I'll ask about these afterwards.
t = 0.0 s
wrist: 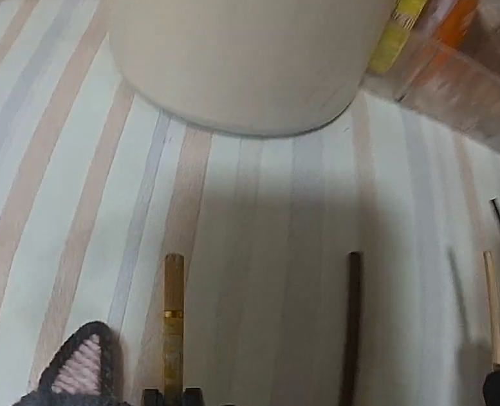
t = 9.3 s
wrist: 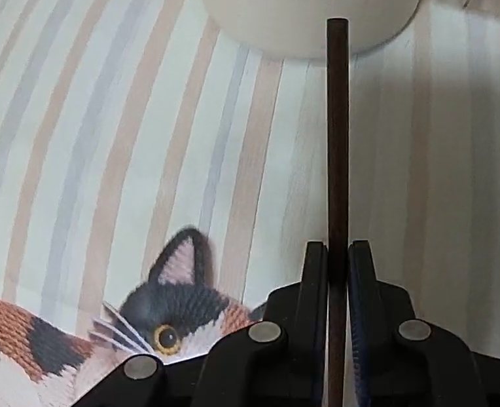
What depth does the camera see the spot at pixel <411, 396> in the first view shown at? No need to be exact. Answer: 0.17 metres
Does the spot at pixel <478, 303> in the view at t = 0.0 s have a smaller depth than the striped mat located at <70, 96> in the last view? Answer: yep
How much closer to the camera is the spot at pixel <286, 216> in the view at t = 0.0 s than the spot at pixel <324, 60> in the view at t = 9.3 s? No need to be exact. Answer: 0.04 metres
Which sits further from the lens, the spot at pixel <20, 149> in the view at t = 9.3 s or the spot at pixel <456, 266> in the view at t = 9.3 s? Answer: the spot at pixel <20, 149> in the view at t = 9.3 s
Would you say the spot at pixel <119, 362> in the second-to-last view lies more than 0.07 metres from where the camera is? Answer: yep
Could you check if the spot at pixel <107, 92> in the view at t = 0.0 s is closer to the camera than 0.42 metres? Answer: yep
